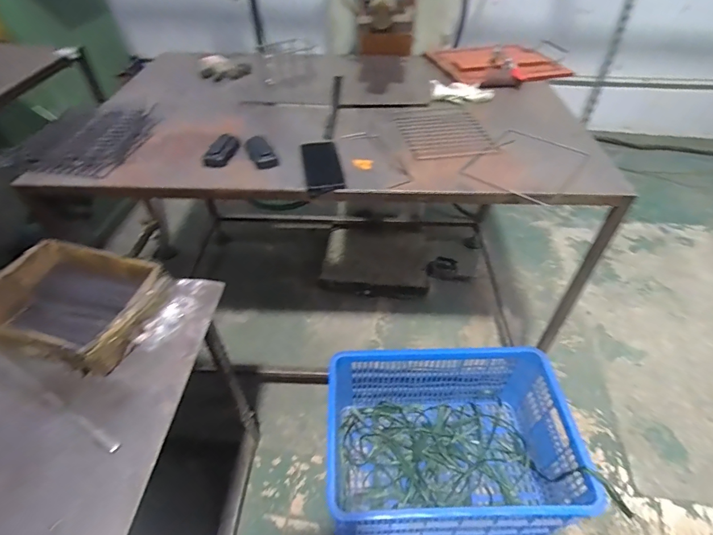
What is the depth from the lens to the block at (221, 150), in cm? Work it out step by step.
Edges: (233, 135), (208, 167)
Actual span across the line of sight ≈ 8.6 cm
Span in pixels = √((233 − 208)² + (167 − 135)²) = 41 px
Focal length ≈ 400 px
Depth = focal length × actual span ÷ span in pixels = 400 × 8.6 ÷ 41 = 83.9 cm
